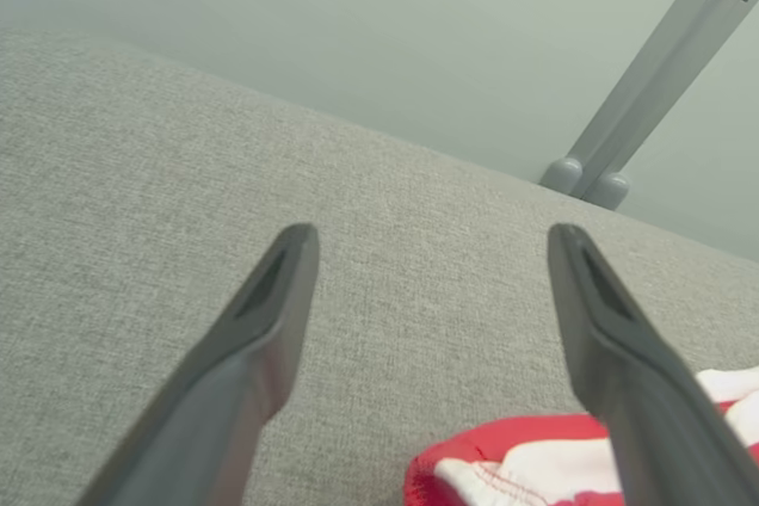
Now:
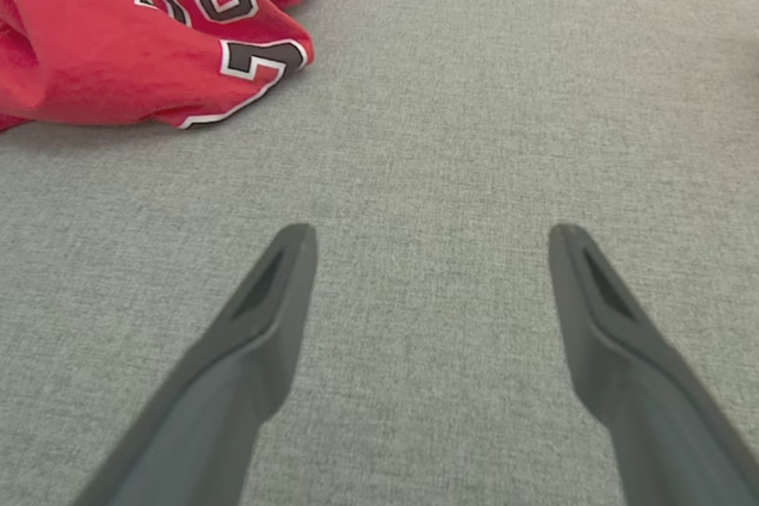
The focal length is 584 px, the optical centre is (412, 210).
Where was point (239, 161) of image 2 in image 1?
out of view
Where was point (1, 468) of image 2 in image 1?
out of view
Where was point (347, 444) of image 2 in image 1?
out of view
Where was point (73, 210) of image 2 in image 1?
out of view
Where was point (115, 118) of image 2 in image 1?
out of view
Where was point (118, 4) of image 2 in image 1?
out of view
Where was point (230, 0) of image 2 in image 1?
out of view
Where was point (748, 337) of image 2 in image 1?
out of view
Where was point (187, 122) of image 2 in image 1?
out of view
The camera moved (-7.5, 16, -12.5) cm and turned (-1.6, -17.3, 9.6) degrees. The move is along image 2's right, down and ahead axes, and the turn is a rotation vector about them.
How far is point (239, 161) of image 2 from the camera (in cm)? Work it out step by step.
In image 1: out of view, so can't triangulate
Estimated depth: about 22.9 cm
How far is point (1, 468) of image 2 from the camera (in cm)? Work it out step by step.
In image 1: out of view, so can't triangulate
Estimated depth: about 15.5 cm
